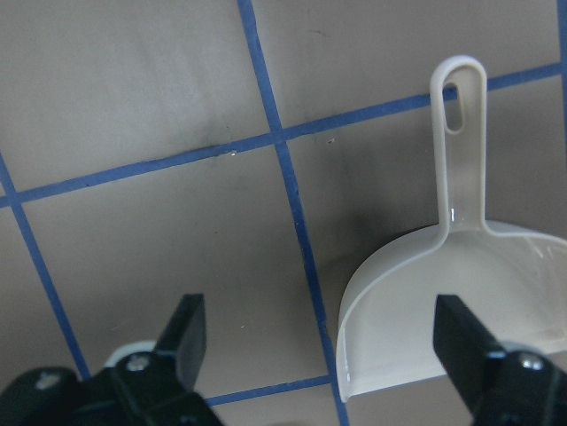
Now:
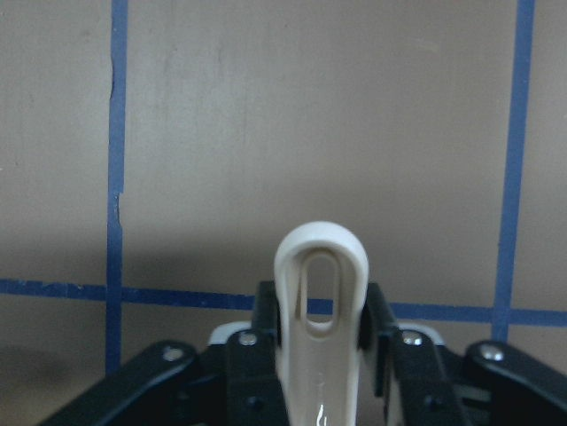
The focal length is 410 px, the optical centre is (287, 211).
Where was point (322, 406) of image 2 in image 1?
out of view
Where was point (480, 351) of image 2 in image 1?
on the gripper
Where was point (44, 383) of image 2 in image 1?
out of view
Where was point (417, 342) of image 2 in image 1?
on the gripper
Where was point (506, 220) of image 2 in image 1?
out of view
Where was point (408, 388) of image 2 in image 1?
on the gripper
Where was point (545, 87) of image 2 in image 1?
out of view
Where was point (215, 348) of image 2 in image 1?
on the gripper
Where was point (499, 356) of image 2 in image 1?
on the gripper
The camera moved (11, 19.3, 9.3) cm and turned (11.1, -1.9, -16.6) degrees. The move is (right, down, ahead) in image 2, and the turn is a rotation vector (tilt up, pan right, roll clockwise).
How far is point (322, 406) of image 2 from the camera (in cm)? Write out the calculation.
In image 1: out of view, so can't triangulate
Depth by eye ≈ 16.4 cm
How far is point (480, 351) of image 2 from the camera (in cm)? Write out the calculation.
In image 1: it moves with the camera, so can't triangulate
Depth by eye ≈ 10.5 cm
